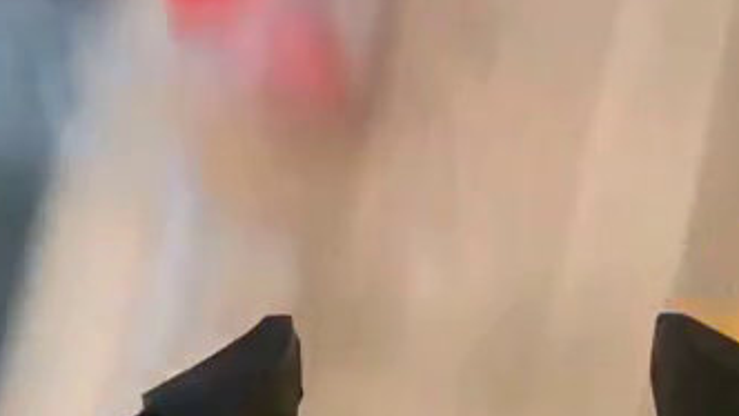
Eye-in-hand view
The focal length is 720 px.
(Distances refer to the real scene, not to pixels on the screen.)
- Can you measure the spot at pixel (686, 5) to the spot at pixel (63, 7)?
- About 29.5 cm.
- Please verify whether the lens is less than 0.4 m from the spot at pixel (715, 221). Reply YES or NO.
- YES.
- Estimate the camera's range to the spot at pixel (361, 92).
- About 34.0 cm.
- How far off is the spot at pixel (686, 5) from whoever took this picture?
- About 31.1 cm.
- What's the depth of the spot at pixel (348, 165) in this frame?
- About 33.6 cm.
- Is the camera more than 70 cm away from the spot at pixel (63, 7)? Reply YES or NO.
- NO.
